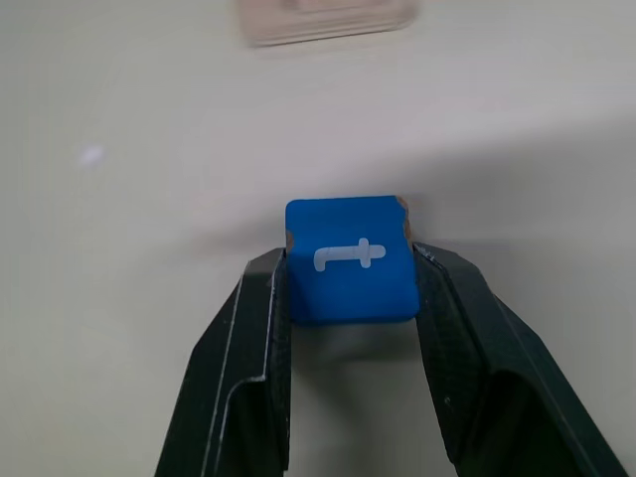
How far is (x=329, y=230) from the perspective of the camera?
0.311 ft

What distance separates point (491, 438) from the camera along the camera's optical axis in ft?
0.20

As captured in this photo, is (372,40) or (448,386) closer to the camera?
(448,386)

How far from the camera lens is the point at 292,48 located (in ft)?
0.42

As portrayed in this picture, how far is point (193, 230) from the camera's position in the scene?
0.357 ft

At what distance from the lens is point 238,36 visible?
0.432 ft

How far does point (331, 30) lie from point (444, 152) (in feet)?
0.18

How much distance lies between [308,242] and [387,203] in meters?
0.02

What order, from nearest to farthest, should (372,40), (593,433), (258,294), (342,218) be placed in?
(593,433) → (258,294) → (342,218) → (372,40)

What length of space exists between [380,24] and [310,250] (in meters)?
0.08

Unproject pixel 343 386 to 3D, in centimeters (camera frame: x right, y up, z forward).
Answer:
(0.7, -3.6, 9.4)

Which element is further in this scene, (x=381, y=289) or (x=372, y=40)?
(x=372, y=40)

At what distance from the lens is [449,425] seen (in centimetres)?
6.9

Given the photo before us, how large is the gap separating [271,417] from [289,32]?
0.383 feet

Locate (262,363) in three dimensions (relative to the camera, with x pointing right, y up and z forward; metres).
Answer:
(-0.008, -0.019, 0.061)

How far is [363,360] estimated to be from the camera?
3.85 inches

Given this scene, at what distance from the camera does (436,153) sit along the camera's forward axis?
0.376 ft

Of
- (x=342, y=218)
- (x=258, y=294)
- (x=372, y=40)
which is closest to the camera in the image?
(x=258, y=294)

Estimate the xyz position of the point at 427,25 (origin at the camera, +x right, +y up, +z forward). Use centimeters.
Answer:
(3.9, 7.2, 13.1)

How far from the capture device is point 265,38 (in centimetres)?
12.8

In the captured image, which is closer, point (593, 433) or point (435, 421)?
point (593, 433)

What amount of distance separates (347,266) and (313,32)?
0.08 meters
